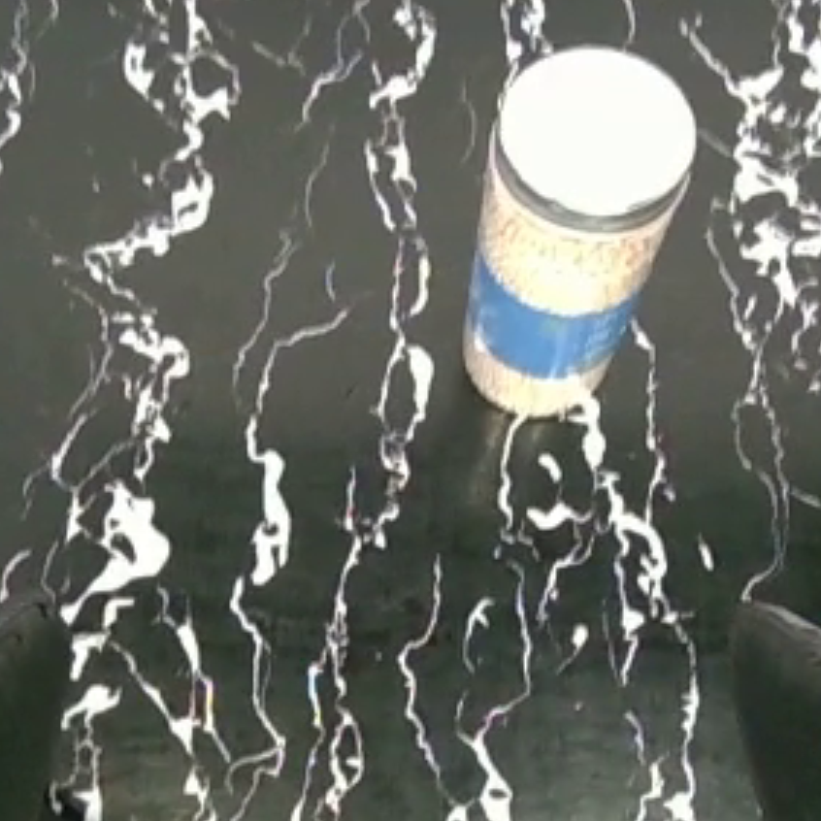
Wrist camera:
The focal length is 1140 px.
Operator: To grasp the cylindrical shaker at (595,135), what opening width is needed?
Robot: 5.4 cm
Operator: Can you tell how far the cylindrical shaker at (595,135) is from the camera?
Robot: 32.2 cm
